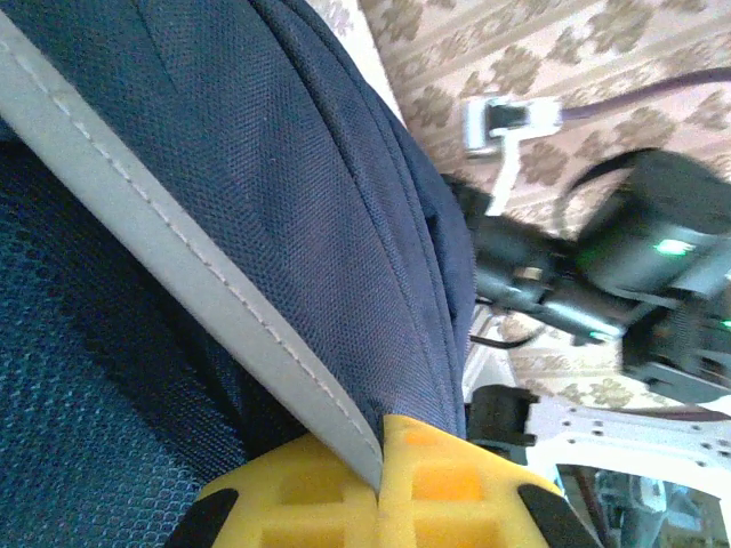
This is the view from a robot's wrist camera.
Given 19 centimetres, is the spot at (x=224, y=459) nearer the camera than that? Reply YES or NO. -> YES
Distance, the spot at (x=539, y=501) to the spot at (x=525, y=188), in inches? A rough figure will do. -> 27 inches
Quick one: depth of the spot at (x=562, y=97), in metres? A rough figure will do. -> 0.62 metres
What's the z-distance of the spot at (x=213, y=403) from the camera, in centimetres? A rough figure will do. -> 8 centimetres
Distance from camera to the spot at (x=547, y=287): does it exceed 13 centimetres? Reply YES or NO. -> YES
